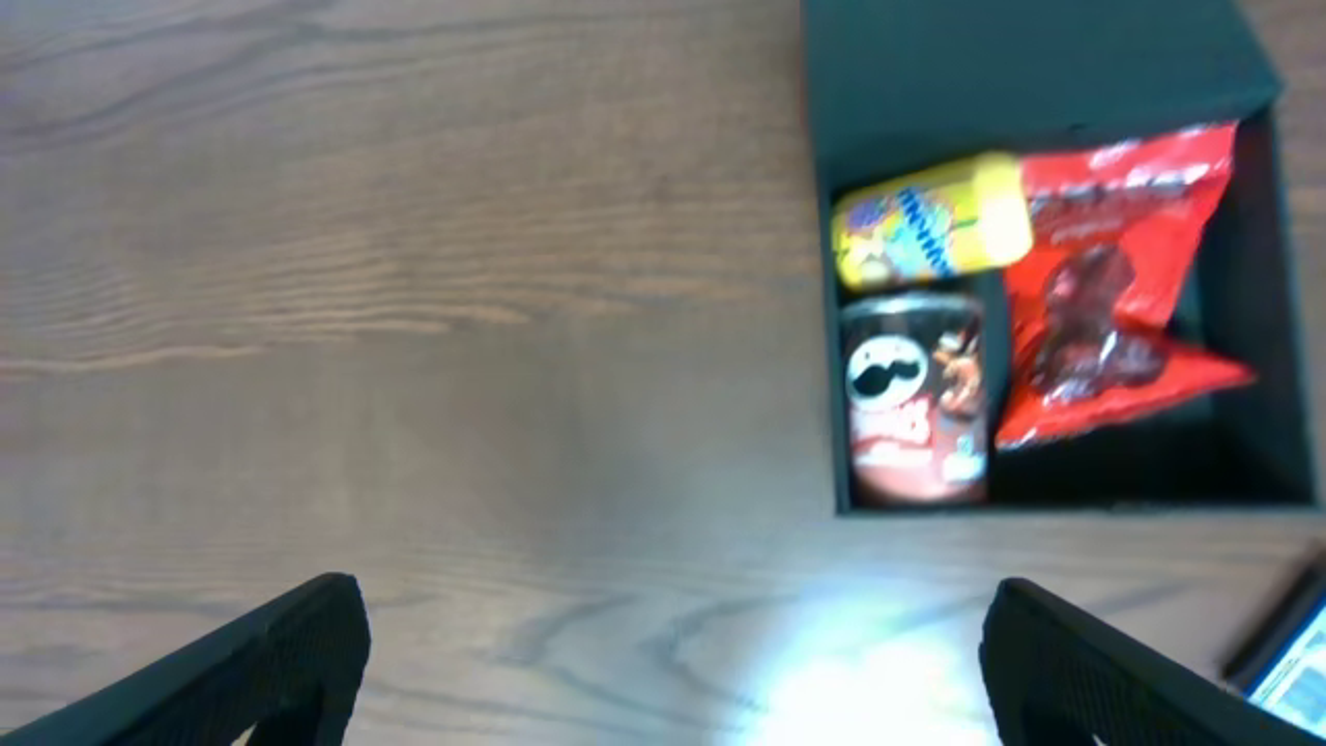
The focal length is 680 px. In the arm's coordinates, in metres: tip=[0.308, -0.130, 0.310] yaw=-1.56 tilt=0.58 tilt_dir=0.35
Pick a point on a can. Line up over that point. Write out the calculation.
Can: pixel (918, 405)
Where the gripper would land: (779, 477)
Offset right in the image ≈ 0.070 m
Offset up in the image ≈ 0.040 m
Image right, in the arm's axes = (cos(yaw), sin(yaw)) = (cos(-1.56), sin(-1.56)) = (0.011, -1.000)
Image up, in the arm's axes = (-sin(yaw), cos(yaw)) = (1.000, 0.011)
Move = offset right · image right + offset up · image up = 0.070 · (0.011, -1.000) + 0.040 · (1.000, 0.011) = (0.041, -0.070) m
Goal = tip + move = (0.308, -0.130) + (0.041, -0.070) = (0.349, -0.200) m
Distance to move = √(0.041² + (-0.070)²) = 0.081 m
Lined up to begin with (within 0.02 m)? 0.081 ≥ 0.02, so no
